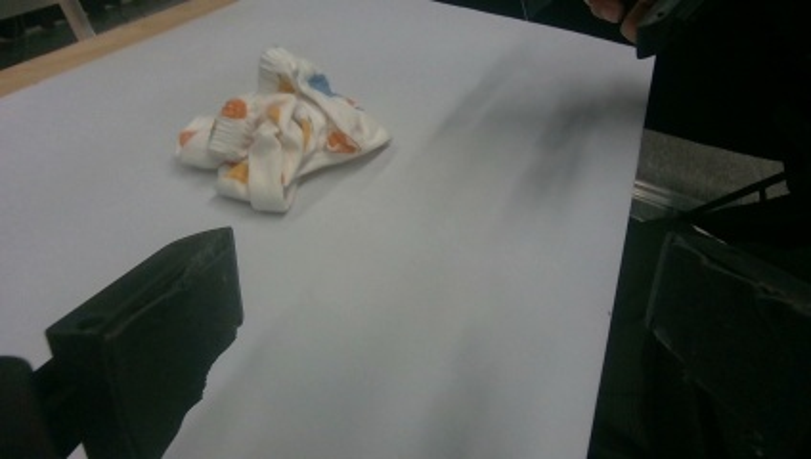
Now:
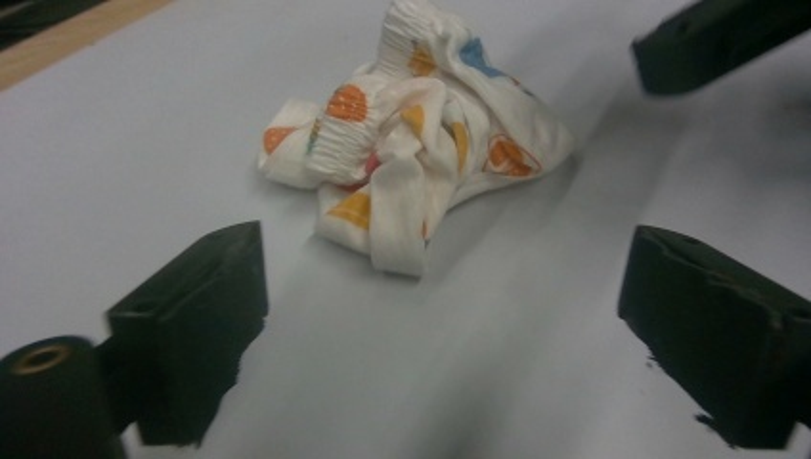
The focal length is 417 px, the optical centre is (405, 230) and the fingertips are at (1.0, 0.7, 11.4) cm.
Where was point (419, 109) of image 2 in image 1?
[277, 109]
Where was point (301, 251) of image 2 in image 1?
[206, 207]
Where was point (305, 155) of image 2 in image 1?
[207, 144]
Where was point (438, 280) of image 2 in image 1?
[298, 215]
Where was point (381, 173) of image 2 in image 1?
[254, 146]
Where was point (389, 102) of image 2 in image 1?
[260, 107]
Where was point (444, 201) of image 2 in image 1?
[295, 164]
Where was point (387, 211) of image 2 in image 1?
[259, 169]
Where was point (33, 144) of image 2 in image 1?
out of view
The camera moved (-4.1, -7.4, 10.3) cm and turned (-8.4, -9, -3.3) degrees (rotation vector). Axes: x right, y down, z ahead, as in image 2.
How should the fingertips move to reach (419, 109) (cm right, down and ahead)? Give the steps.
Same point in image 1: (277, 109)
Lens distortion: small
Without the rotation = (277, 109) rotated by (8.4, 9, 3.3) degrees = (350, 39)
Disparity in y = 39 - 109 = -70 px
Pixels from centre = 39 - 230 = -191 px
Depth = (focal length * move down - pixels from centre * move ahead) / disparity = (417 * (-7.4) - (-191) * 10.3) / (-70) = (-3085.8 - (-1967.3)) / (-70) = -1118.5 / (-70) = 16.0 cm
Right of the camera = (x - centre x) * depth / focal length = (419 - 405) * 16.0 / 417 = 0.5 cm
Down from the camera = (y - centre y) * depth / focal length = (109 - 230) * 16.0 / 417 = -4.6 cm
From the fingertips = (right, down, depth) - fingertips = (0.5, -4.6, 16.0) - (1.0, 0.7, 11.4) = (-0.5, -5.3, 4.6) cm
Between the fingers? no
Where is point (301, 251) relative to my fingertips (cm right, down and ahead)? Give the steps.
Same point in image 1: (206, 207)
Lens distortion: small
Without the rotation = (206, 207) rotated by (8.4, 9, 3.3) degrees = (282, 139)
Disparity in y = 139 - 251 = -112 px
Pixels from centre = 139 - 230 = -91 px
Depth = (focal length * move down - pixels from centre * move ahead) / disparity = (417 * (-7.4) - (-91) * 10.3) / (-112) = (-3085.8 - (-937.3)) / (-112) = -2148.5 / (-112) = 19.2 cm
Right of the camera = (x - centre x) * depth / focal length = (301 - 405) * 19.2 / 417 = -4.8 cm
Down from the camera = (y - centre y) * depth / focal length = (251 - 230) * 19.2 / 417 = 1.0 cm
From the fingertips = (right, down, depth) - fingertips = (-4.8, 1.0, 19.2) - (1.0, 0.7, 11.4) = (-5.8, 0.3, 7.8) cm
Between the fingers? no
